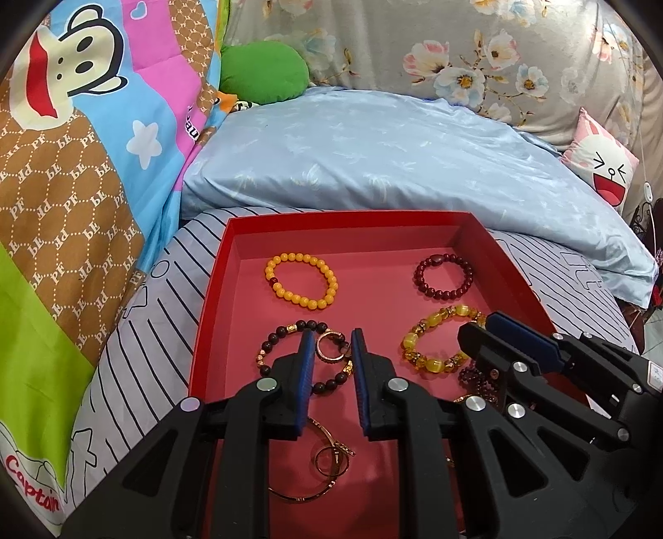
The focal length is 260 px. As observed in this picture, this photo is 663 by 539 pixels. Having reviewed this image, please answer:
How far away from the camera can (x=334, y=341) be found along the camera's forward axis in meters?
0.18

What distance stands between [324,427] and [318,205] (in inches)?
9.61

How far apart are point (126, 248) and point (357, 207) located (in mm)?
269

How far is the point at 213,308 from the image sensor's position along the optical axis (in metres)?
0.15

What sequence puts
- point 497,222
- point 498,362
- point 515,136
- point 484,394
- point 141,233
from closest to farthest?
point 498,362 → point 484,394 → point 141,233 → point 497,222 → point 515,136

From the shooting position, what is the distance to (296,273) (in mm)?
228

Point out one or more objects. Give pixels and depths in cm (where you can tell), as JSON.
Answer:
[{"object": "pale blue duvet", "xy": [373, 166], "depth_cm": 32.0}, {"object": "striped sheet", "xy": [136, 365], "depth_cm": 15.0}, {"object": "floral cover", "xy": [476, 54]}]

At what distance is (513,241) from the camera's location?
0.28 metres

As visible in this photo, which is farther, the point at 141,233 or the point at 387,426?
the point at 141,233

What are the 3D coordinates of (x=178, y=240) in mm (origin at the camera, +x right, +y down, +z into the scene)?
(-181, -35, 262)

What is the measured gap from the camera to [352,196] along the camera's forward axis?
29.6 centimetres

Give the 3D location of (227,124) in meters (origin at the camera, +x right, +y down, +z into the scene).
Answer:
(-0.233, -0.327, 0.474)

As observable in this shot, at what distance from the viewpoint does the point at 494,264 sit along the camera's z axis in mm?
203

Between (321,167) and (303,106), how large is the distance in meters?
0.46

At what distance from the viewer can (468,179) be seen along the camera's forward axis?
332mm

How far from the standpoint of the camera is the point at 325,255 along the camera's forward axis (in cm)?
24.5

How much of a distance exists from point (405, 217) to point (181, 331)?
222mm

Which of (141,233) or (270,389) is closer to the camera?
(270,389)
